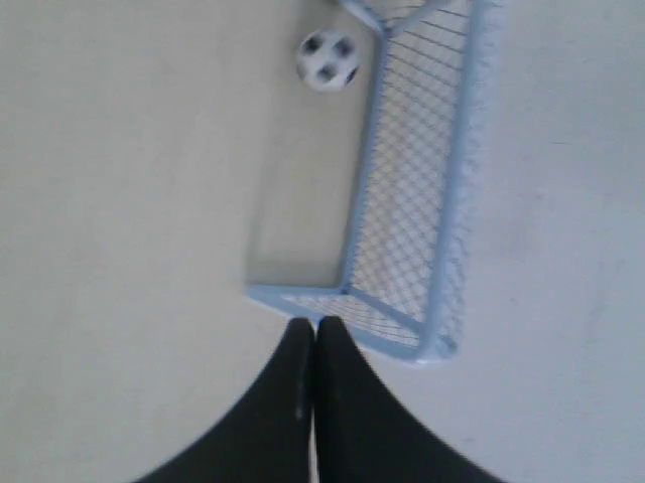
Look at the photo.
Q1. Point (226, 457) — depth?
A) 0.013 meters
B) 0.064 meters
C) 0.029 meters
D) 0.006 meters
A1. B) 0.064 meters

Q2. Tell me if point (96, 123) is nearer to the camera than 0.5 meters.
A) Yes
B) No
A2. A) Yes

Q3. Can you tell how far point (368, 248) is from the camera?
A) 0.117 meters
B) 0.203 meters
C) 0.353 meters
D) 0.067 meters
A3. C) 0.353 meters

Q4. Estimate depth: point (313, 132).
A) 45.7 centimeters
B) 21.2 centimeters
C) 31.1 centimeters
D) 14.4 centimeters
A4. C) 31.1 centimeters

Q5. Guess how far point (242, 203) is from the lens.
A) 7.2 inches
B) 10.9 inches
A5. B) 10.9 inches

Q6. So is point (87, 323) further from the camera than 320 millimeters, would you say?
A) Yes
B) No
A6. B) No

